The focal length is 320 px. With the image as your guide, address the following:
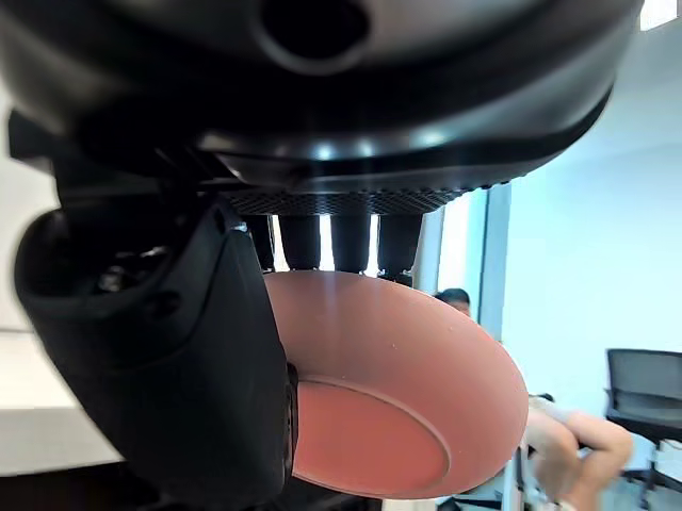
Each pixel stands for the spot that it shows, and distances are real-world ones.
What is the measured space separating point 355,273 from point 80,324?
91 millimetres

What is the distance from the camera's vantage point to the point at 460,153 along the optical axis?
0.185ft

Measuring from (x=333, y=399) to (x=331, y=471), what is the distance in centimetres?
5.8

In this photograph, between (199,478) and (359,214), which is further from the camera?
(359,214)

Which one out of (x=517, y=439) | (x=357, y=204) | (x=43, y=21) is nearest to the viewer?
(x=43, y=21)

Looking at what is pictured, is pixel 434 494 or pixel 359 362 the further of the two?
pixel 434 494

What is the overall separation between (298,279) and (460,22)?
3.44 inches

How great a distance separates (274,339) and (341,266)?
0.050 meters

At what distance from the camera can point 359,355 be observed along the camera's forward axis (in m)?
0.108

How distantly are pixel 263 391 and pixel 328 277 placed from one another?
1.97 inches

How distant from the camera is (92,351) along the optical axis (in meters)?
0.047

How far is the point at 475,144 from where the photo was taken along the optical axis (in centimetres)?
5.5

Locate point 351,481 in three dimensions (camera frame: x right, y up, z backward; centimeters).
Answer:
(0.6, -11.4, -17.1)

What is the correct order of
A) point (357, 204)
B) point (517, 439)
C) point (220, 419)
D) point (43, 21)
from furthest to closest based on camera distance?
point (517, 439) → point (357, 204) → point (220, 419) → point (43, 21)

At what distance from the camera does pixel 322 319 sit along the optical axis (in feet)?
0.359

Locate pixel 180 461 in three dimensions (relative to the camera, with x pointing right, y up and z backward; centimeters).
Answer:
(-3.2, -3.8, -6.4)

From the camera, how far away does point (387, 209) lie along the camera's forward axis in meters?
0.087

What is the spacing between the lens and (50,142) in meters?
0.049

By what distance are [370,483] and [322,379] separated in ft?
0.327

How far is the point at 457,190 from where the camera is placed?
0.070 metres

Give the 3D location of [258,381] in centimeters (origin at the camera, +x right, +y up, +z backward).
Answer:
(-1.8, -2.5, -6.9)

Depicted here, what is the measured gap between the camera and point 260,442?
0.071m
